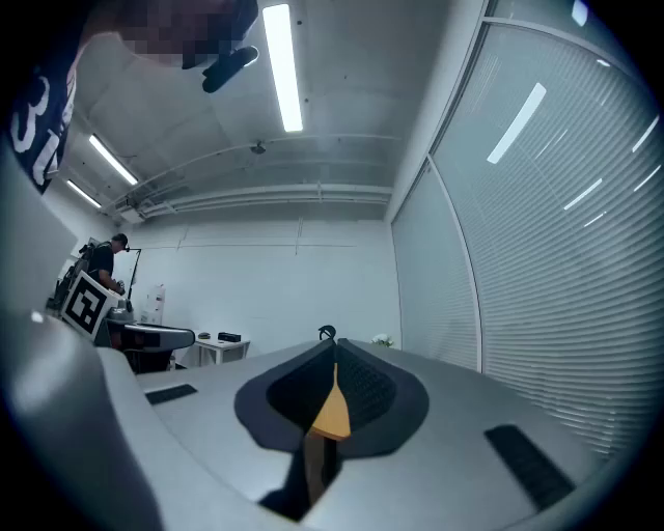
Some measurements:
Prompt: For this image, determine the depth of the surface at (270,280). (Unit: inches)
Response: The depth is 82.8 in.

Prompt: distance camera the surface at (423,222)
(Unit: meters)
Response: Depth: 1.271 m.

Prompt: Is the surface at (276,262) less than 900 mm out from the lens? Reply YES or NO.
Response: NO

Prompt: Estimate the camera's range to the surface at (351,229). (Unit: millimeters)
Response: 2394 mm or so.

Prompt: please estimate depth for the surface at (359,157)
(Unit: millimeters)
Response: Maybe 2171 mm.

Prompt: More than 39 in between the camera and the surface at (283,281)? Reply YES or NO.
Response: YES

